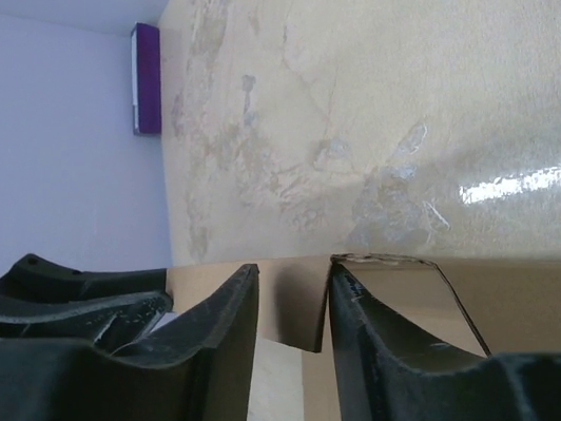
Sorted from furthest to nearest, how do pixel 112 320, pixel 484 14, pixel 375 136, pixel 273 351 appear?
1. pixel 273 351
2. pixel 375 136
3. pixel 112 320
4. pixel 484 14

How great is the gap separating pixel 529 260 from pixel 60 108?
0.749 metres

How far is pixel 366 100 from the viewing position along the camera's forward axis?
298mm

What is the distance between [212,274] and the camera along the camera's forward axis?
21.5cm

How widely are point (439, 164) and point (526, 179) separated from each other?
0.177ft

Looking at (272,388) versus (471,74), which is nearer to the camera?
(471,74)

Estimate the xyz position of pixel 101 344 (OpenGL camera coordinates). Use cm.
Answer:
(-11.6, -8.7, -27.0)

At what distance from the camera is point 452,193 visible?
0.238 m

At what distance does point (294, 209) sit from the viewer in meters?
0.386

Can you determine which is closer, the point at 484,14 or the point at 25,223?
the point at 484,14

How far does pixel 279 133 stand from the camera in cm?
40.4

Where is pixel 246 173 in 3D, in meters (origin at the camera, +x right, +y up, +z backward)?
(-0.038, 0.041, -0.471)

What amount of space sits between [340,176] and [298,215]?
2.72 inches

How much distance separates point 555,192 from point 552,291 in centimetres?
4.7

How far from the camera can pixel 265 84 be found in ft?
1.395

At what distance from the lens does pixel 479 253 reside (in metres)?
0.225

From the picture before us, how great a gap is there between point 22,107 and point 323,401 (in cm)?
66.3

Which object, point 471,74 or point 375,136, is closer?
point 471,74

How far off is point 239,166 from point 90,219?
1.226 ft

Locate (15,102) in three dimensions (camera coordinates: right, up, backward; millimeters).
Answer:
(-431, 175, -689)

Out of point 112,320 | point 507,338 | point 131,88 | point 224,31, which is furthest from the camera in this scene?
point 131,88

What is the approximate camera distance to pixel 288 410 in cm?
41.2

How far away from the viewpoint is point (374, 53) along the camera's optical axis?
0.950 feet
